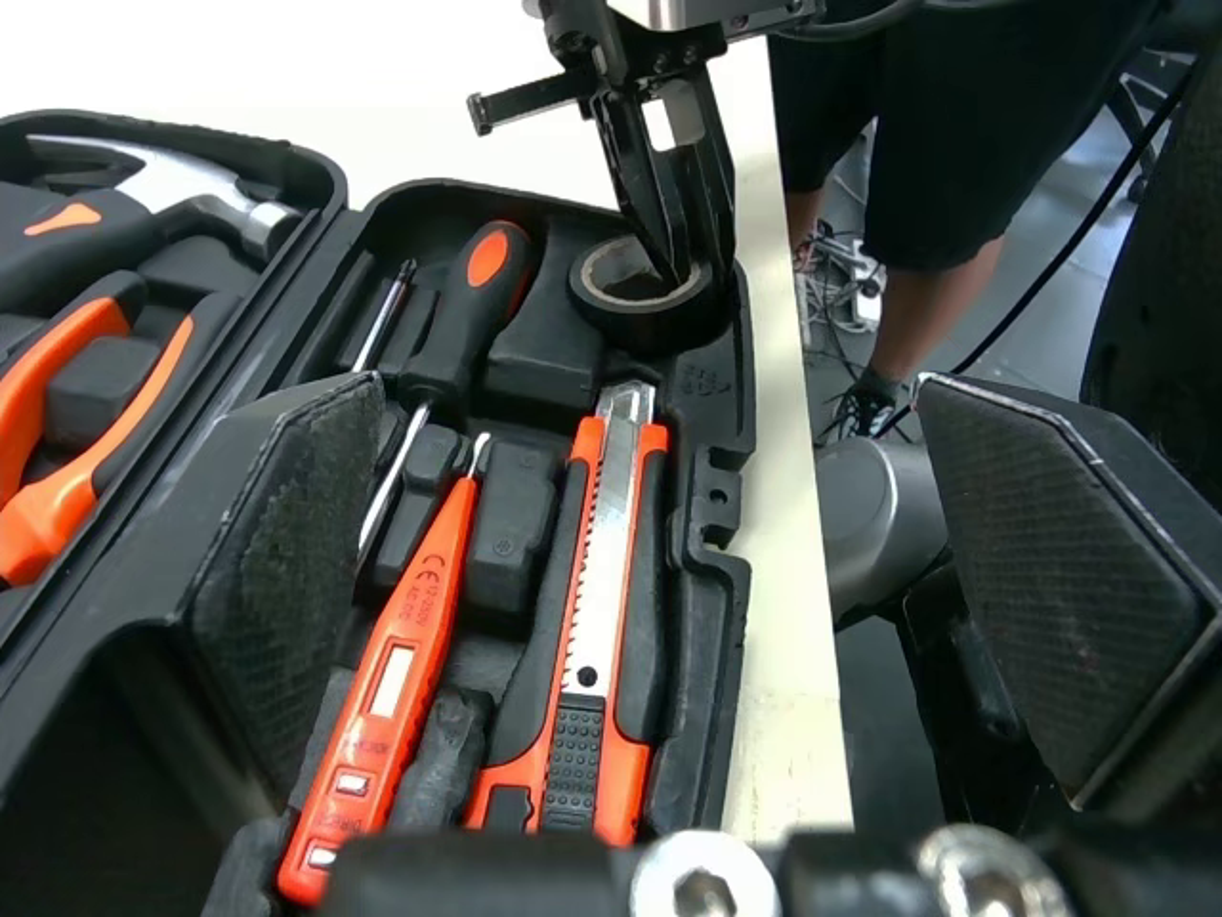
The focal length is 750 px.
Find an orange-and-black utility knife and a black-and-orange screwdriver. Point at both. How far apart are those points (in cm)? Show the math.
Orange-and-black utility knife: at (569, 744), depth ≈ 17.1 cm
Black-and-orange screwdriver: at (375, 736), depth ≈ 16.6 cm
Gap across the image ≈ 4.3 cm
Depth gap = 17.1 − 16.6 = 0.5 cm
Straight-line distance = √(gap across the image² + depth gap²) = √(4.3² + 0.5²) = 4.3 cm
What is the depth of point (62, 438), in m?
0.21
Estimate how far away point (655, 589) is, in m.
0.20
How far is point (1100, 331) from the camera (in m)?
0.27
